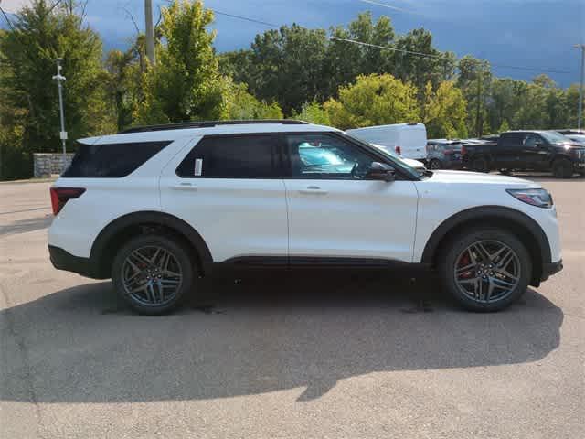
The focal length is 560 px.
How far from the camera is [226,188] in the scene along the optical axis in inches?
201

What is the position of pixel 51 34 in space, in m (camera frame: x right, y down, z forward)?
(-16.26, -12.50, 37.66)

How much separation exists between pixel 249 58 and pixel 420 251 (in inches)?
3025

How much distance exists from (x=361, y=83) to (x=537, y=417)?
38.5 meters

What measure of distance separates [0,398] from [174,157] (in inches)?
98.7

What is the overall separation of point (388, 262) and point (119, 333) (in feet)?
8.05

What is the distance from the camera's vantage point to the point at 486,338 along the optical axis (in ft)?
14.7

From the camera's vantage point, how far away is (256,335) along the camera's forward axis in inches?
185

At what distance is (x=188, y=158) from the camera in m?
5.26

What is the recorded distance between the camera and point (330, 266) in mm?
5078

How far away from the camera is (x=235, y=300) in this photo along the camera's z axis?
5754mm

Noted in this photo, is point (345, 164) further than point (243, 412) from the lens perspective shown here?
Yes

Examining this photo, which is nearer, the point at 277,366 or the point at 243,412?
the point at 243,412

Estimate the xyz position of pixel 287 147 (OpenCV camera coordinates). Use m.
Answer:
(-0.05, -0.67, 5.21)

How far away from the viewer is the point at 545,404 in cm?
340

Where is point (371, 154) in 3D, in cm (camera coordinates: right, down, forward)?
(73, -60, 514)

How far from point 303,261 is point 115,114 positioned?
45.1 m

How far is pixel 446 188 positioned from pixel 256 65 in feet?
247

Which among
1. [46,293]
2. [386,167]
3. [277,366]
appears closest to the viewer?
[277,366]

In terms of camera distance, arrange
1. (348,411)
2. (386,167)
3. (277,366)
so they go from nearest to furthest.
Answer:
(348,411)
(277,366)
(386,167)

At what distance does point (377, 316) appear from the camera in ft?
16.7

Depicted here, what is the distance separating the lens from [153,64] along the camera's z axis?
13312mm

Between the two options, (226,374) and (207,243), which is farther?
(207,243)
